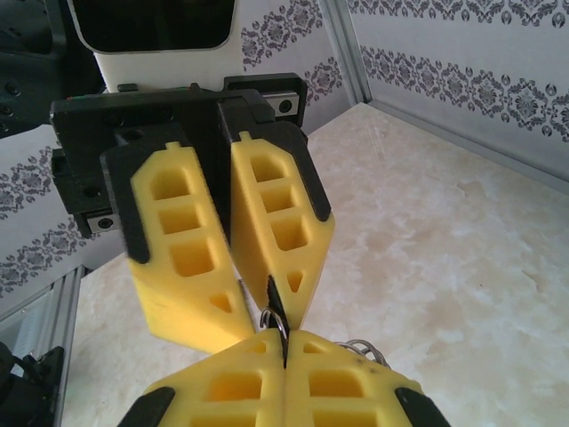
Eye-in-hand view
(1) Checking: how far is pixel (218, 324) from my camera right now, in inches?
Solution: I'd say 3.5 in.
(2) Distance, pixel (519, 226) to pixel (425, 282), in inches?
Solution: Estimated: 5.1 in.
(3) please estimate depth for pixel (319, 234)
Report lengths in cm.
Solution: I'd estimate 10.7 cm.
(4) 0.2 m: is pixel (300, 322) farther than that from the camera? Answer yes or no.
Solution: no
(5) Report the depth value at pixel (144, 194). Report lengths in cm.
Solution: Estimated at 9.7 cm.
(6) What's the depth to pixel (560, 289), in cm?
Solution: 34.0 cm.
